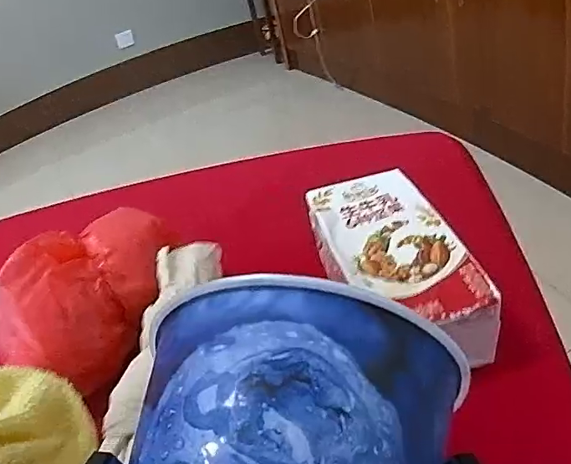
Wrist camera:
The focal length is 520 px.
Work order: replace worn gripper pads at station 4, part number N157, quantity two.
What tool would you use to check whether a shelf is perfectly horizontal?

A spirit level

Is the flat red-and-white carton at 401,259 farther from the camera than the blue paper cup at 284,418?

Yes

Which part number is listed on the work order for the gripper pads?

The part number listed is N157.

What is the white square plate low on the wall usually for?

It looks like a wall socket, which is normally used to plug in electrical devices.

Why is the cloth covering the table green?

The table's covering isn't green; it's red.

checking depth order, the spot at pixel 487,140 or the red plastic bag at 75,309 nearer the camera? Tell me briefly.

It's the red plastic bag at 75,309.

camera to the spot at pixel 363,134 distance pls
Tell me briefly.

Roughly 1518 mm.

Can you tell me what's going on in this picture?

A big blue tub or cup is held up close above a red tabletop, with a printed food carton, a red plastic bag, a beige cloth and something yellow and fuzzy around it, in a tiled room with wooden panelling.

